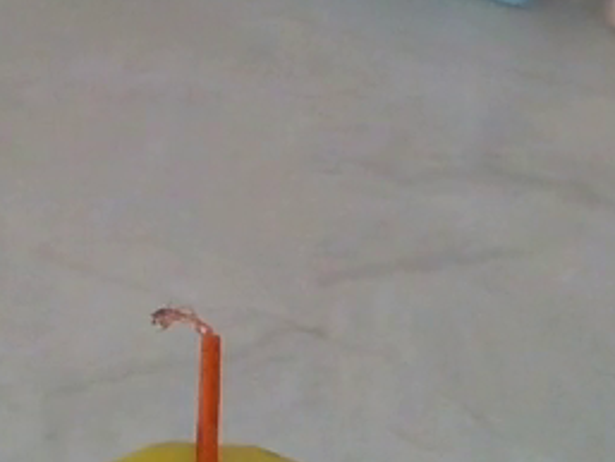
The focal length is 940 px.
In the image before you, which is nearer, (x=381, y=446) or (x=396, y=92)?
(x=381, y=446)

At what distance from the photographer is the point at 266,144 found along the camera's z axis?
1.089 feet

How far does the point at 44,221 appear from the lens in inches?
12.79

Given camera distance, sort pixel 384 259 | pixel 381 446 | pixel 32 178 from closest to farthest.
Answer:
pixel 381 446
pixel 384 259
pixel 32 178

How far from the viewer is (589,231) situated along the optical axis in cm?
31.1

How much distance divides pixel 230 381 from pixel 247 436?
1.8 centimetres

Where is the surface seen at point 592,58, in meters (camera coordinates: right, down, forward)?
(0.098, -0.061, 0.337)

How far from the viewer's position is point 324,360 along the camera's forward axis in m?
0.297

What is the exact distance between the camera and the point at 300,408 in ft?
0.957

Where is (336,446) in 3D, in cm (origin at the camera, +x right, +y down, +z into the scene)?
(0.8, 6.3, 28.6)

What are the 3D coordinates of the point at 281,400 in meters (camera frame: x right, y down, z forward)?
(-0.009, 0.051, 0.293)

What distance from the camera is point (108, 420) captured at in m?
0.293

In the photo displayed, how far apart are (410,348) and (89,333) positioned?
0.102 metres

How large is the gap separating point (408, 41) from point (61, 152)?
133 millimetres

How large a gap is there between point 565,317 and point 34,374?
0.167m

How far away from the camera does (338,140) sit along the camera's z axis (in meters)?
0.331

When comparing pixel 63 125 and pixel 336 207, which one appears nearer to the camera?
pixel 336 207

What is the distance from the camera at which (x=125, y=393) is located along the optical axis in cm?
29.7

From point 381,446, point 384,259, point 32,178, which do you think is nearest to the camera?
point 381,446

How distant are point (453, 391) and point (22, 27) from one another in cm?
21.5

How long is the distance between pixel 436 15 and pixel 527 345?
0.127 m

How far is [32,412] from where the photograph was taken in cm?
29.6

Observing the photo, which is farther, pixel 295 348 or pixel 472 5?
pixel 472 5
